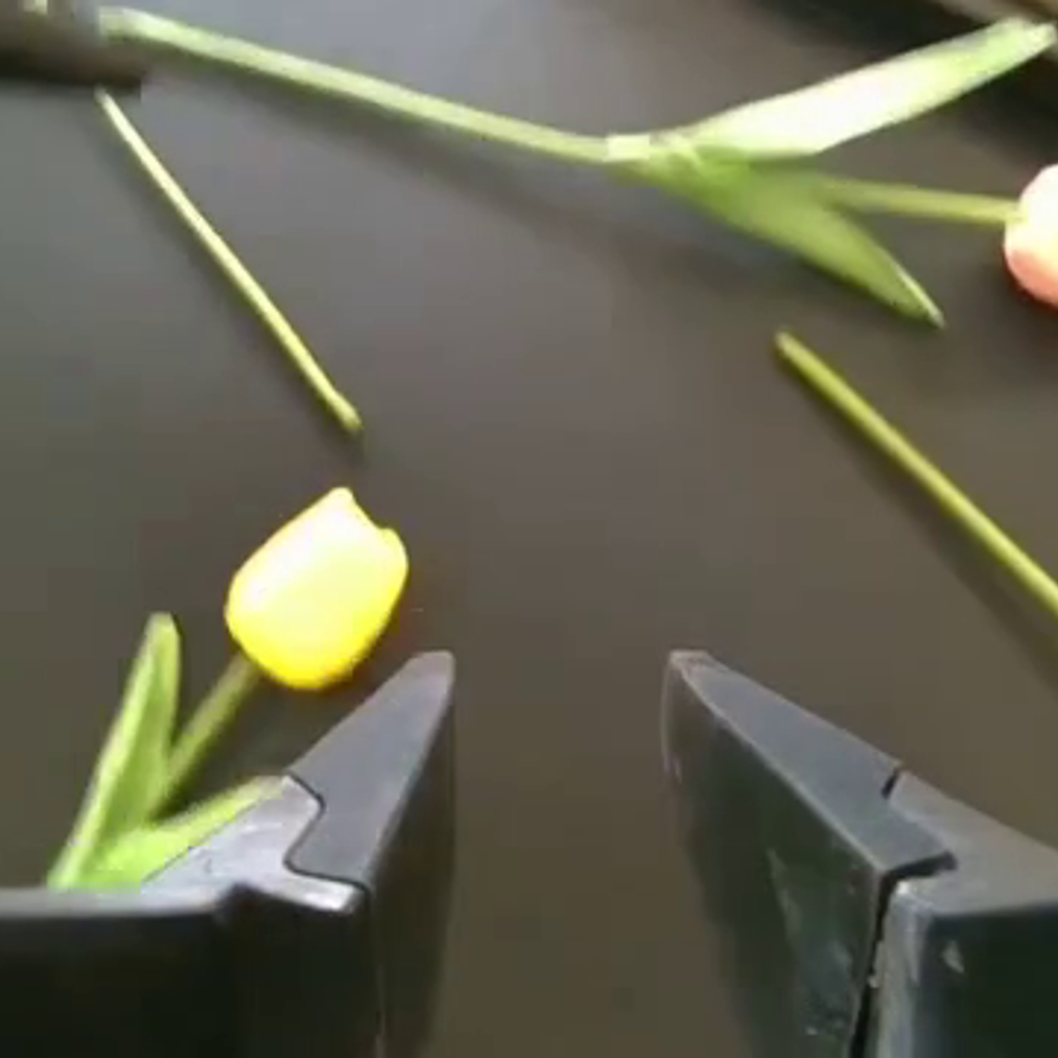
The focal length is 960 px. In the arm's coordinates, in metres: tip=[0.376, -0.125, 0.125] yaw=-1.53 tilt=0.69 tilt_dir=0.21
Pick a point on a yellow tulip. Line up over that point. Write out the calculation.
Yellow tulip: at (315, 586)
Going straight down, the gripper lands at: (609, 774)
Error right in the picture ≈ -0.065 m
Error up in the picture ≈ 0.042 m
Picture right, in the arm's axes = (cos(yaw), sin(yaw)) = (cos(-1.53), sin(-1.53)) = (0.041, -0.999)
Picture up, in the arm's axes = (-sin(yaw), cos(yaw)) = (0.999, 0.041)
Move = error right × picture right + error up × picture up = -0.065 × (0.041, -0.999) + 0.042 × (0.999, 0.041) = (0.039, 0.067) m
Goal = tip + move = (0.376, -0.125) + (0.039, 0.067) = (0.415, -0.058) m
Distance to move = √(0.039² + 0.067²) = 0.078 m
Lined up to begin with (within 0.02 m)? 0.078 ≥ 0.02, so no
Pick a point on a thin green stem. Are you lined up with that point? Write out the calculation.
Thin green stem: at (139, 148)
Going straight down, the gripper lands at: (609, 774)
Error right in the picture ≈ -0.143 m
Error up in the picture ≈ 0.198 m
Picture right, in the arm's axes = (cos(yaw), sin(yaw)) = (cos(-1.53), sin(-1.53)) = (0.041, -0.999)
Picture up, in the arm's axes = (-sin(yaw), cos(yaw)) = (0.999, 0.041)
Move = error right × picture right + error up × picture up = -0.143 × (0.041, -0.999) + 0.198 × (0.999, 0.041) = (0.192, 0.151) m
Goal = tip + move = (0.376, -0.125) + (0.192, 0.151) = (0.568, 0.026) m
Distance to move = √(0.192² + 0.151²) = 0.244 m
Lined up (within 0.02 m)? 0.244 ≥ 0.02, so no
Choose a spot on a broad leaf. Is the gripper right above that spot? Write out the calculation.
Broad leaf: at (786, 127)
Going straight down, the gripper lands at: (609, 774)
Error right in the picture ≈ 0.054 m
Error up in the picture ≈ 0.162 m
Picture right, in the arm's axes = (cos(yaw), sin(yaw)) = (cos(-1.53), sin(-1.53)) = (0.041, -0.999)
Picture up, in the arm's axes = (-sin(yaw), cos(yaw)) = (0.999, 0.041)
Move = error right × picture right + error up × picture up = 0.054 × (0.041, -0.999) + 0.162 × (0.999, 0.041) = (0.164, -0.047) m
Goal = tip + move = (0.376, -0.125) + (0.164, -0.047) = (0.540, -0.172) m
Distance to move = √(0.164² + (-0.047)²) = 0.171 m
Lined up (within 0.02 m)? 0.171 ≥ 0.02, so no
